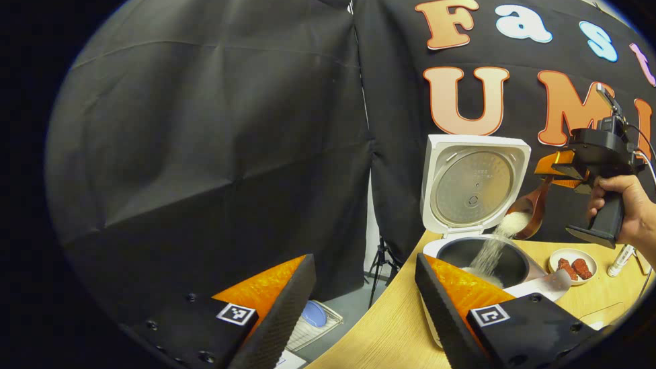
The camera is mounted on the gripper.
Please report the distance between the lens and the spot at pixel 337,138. 31.0 inches
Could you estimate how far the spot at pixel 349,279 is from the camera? 45.8 inches
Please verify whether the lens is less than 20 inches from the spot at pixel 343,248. No
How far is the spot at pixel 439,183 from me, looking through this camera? 14.9 inches
